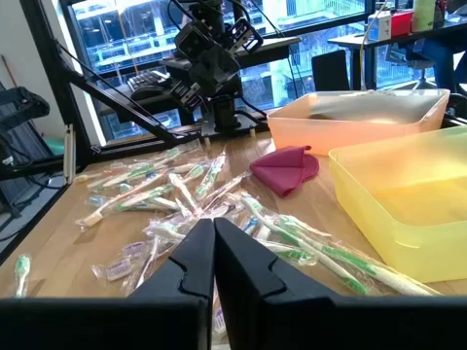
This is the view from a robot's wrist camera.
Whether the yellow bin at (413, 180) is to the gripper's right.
yep

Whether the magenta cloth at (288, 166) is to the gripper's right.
yep

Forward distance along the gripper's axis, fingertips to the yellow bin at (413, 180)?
0.285m

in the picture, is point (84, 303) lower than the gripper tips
yep

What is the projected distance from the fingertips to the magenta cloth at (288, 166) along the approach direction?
0.390m

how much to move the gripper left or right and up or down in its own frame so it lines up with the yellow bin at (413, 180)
0.284m right / 0.095m down

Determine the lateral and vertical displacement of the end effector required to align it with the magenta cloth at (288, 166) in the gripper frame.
0.153m right / 0.112m down

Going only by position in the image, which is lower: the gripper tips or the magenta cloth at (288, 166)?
the gripper tips

